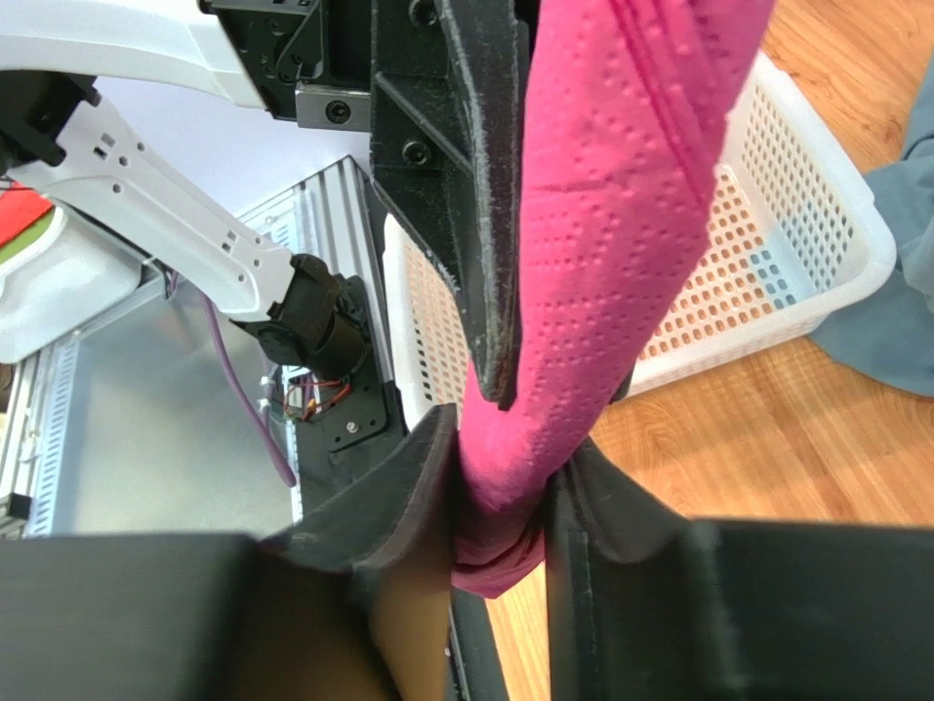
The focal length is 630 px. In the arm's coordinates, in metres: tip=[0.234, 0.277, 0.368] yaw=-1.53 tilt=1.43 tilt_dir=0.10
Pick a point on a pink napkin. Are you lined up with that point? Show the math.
Pink napkin: at (641, 64)
Where the gripper would land if lowered straight down: (680, 615)
Offset right in the picture: about 0.050 m (as if seen from straight overhead; perspective puts the point's pixel left of the landing spot)
Offset up in the picture: about -0.010 m (as if seen from straight overhead; perspective puts the point's pixel above the landing spot)
Picture right, in the arm's axes = (cos(yaw), sin(yaw)) = (cos(-1.53), sin(-1.53)) = (0.041, -0.999)
Picture up, in the arm's axes = (-sin(yaw), cos(yaw)) = (0.999, 0.041)
Move = offset right * picture right + offset up * picture up = 0.050 * (0.041, -0.999) + (-0.010) * (0.999, 0.041) = (-0.008, -0.050) m
Goal = tip + move = (0.234, 0.277) + (-0.008, -0.050) = (0.226, 0.227) m
Length of the move = sqrt((-0.008)^2 + (-0.050)^2) = 0.051 m
Lined up (within 0.02 m)? 0.051 >= 0.02, so no
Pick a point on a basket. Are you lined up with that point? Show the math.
Basket: at (797, 260)
Where the gripper would land if lowered straight down: (680, 615)
Offset right in the picture: about 0.131 m
Offset up in the picture: about 0.254 m
Picture right, in the arm's axes = (cos(yaw), sin(yaw)) = (cos(-1.53), sin(-1.53)) = (0.041, -0.999)
Picture up, in the arm's axes = (-sin(yaw), cos(yaw)) = (0.999, 0.041)
Move = offset right * picture right + offset up * picture up = 0.131 * (0.041, -0.999) + 0.254 * (0.999, 0.041) = (0.259, -0.120) m
Goal = tip + move = (0.234, 0.277) + (0.259, -0.120) = (0.493, 0.157) m
Length of the move = sqrt(0.259^2 + (-0.120)^2) = 0.285 m
Lined up (within 0.02 m)? 0.285 >= 0.02, so no
